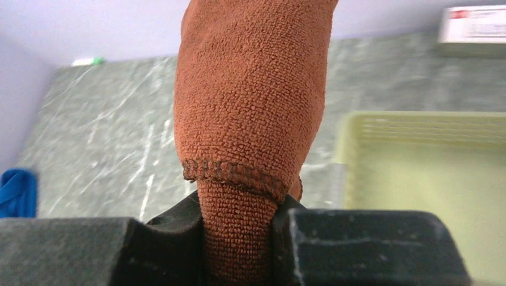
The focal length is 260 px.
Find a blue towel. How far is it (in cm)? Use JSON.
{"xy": [18, 183], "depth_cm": 61.5}
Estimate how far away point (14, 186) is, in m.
0.609
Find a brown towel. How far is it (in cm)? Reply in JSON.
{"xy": [250, 98], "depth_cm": 8.3}
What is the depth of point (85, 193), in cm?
55.9
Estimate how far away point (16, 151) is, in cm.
72.5
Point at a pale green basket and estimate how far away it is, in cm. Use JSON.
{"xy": [422, 158], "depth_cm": 32.2}
